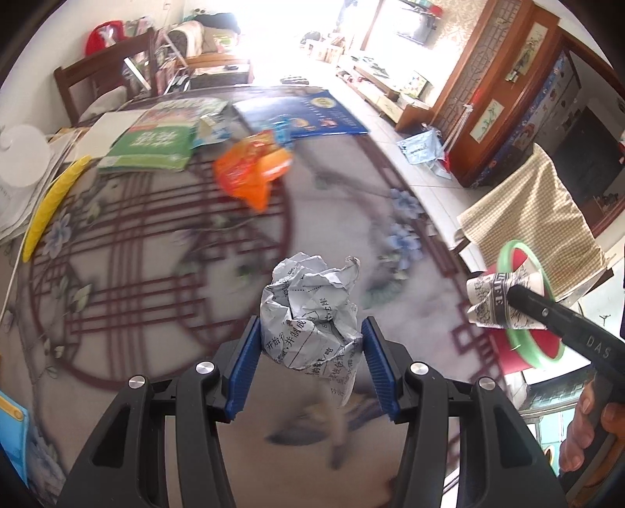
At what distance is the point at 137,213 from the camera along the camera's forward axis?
0.254m

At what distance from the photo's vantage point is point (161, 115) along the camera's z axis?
35.3 cm

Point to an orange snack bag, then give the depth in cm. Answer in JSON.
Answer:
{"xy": [251, 172], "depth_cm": 28.3}

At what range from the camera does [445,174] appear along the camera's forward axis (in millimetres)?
1917

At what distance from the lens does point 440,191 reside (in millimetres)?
1797

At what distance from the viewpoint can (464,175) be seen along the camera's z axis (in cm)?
191.9

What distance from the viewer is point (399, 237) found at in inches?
12.88

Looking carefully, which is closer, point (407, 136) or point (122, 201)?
point (122, 201)

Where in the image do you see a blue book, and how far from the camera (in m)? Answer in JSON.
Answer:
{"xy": [301, 117], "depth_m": 0.432}

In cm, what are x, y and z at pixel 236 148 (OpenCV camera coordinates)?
(-10.4, -15.6, 28.8)

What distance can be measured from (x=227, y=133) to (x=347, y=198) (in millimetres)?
218

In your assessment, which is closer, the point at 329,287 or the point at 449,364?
the point at 329,287

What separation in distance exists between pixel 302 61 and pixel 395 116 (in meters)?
2.432

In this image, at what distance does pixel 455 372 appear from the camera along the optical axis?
240mm

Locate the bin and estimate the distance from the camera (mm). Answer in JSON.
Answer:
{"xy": [510, 354], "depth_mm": 252}

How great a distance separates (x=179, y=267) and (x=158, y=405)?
0.674 ft

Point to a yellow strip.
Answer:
[50,199]

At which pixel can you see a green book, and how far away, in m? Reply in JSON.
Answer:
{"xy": [156, 144], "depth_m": 0.306}

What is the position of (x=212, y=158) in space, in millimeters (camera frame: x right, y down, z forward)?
(-158, -166, 329)

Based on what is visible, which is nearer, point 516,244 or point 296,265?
point 296,265

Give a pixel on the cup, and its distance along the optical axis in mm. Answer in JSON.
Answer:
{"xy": [492, 299], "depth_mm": 164}

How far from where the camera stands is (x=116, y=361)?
16.7 cm

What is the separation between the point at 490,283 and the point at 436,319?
11.4 centimetres
